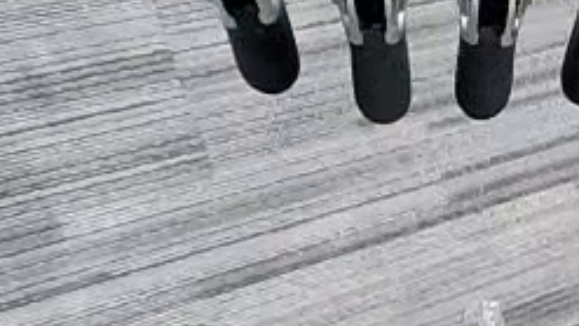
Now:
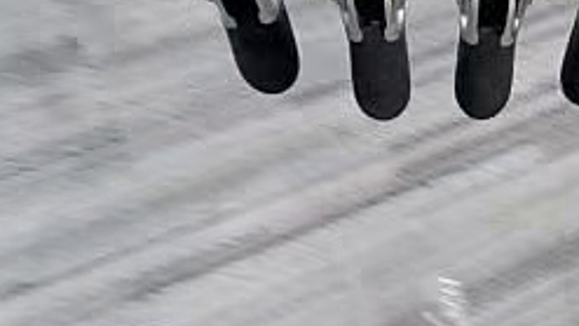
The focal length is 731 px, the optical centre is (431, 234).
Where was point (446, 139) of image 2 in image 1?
[494, 171]
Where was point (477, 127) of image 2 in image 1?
[526, 163]
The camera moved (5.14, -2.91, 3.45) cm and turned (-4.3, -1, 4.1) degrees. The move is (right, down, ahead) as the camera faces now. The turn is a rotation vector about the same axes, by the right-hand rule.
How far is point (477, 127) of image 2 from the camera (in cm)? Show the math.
Same point in image 1: (526, 163)
Lens distortion: small
Corrected for the turn = (526, 163) rotated by (4.3, 1, -4.1) degrees = (533, 100)
Parallax in x = 533 − 477 = 56 px
Pixels from centre = 533 − 431 = 102 px
Depth = (focal length × move right − pixels from centre × move ahead) ÷ parallax = (731 × 5.14 − 102 × 3.45) ÷ 56 = (3757.34 − 351.9) ÷ 56 = 3405.44 ÷ 56 = 60.8 cm
